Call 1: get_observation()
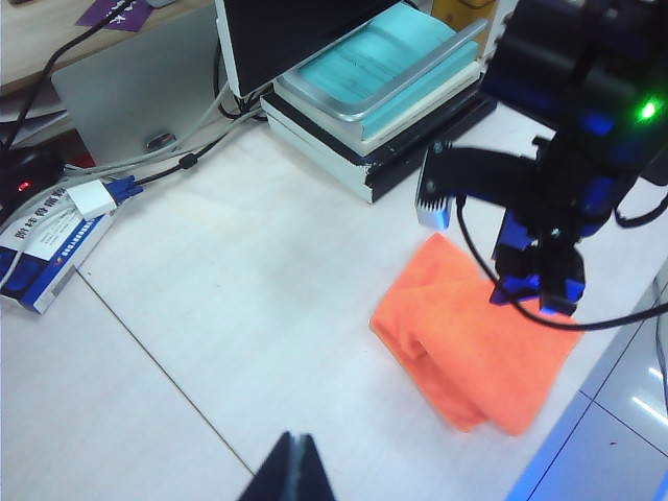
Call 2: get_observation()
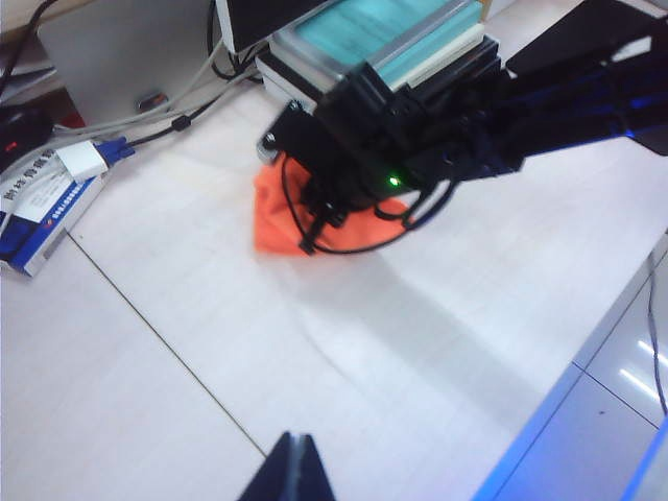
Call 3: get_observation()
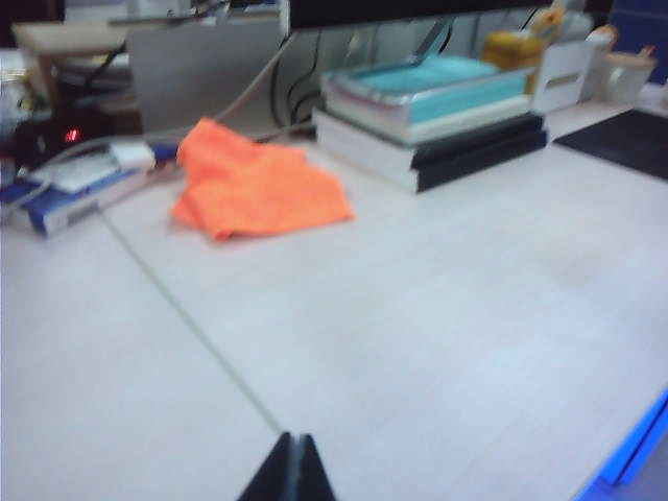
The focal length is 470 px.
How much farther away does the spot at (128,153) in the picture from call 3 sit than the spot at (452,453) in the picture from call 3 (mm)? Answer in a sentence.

Along the optical axis, the spot at (128,153) in the picture from call 3 is offset behind the spot at (452,453) in the picture from call 3 by 271 mm.

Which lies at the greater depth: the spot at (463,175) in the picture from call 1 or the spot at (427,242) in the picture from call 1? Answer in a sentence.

For the spot at (463,175) in the picture from call 1 versus the spot at (427,242) in the picture from call 1, the deeper object is the spot at (427,242) in the picture from call 1.

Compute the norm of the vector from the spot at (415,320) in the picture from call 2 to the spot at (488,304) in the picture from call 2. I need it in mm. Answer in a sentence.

The spot at (415,320) in the picture from call 2 and the spot at (488,304) in the picture from call 2 are 85 mm apart.

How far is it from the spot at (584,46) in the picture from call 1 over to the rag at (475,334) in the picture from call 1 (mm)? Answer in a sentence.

The real-world distance between the spot at (584,46) in the picture from call 1 and the rag at (475,334) in the picture from call 1 is approximately 339 mm.

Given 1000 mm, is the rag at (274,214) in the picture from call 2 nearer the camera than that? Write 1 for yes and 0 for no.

1

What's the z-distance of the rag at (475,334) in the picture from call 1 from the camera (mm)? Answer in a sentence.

The picture puts the rag at (475,334) in the picture from call 1 at a depth of 523 mm.

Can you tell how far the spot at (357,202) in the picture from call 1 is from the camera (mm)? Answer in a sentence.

As far as I can tell, the spot at (357,202) in the picture from call 1 is 633 mm from the camera.

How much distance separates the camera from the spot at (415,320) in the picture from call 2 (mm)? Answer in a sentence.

The distance from the camera to the spot at (415,320) in the picture from call 2 is 508 mm.

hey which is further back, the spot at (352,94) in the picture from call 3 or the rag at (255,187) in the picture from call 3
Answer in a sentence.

Between the spot at (352,94) in the picture from call 3 and the rag at (255,187) in the picture from call 3, the more distant from the lens is the spot at (352,94) in the picture from call 3.

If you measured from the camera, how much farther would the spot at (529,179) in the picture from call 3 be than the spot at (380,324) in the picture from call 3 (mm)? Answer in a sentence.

The front-to-back separation from the spot at (380,324) in the picture from call 3 back to the spot at (529,179) in the picture from call 3 is 251 mm.

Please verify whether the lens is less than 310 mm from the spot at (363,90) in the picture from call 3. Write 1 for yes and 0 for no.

0

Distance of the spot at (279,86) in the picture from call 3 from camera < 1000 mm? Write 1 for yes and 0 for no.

1

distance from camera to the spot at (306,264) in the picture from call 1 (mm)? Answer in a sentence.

The depth of the spot at (306,264) in the picture from call 1 is 572 mm.

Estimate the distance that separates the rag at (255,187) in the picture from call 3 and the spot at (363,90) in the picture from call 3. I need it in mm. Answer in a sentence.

Measured point to point, the rag at (255,187) in the picture from call 3 and the spot at (363,90) in the picture from call 3 are 202 mm apart.

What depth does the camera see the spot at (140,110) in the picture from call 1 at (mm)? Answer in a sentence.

The distance between the camera and the spot at (140,110) in the picture from call 1 comes out to 613 mm.

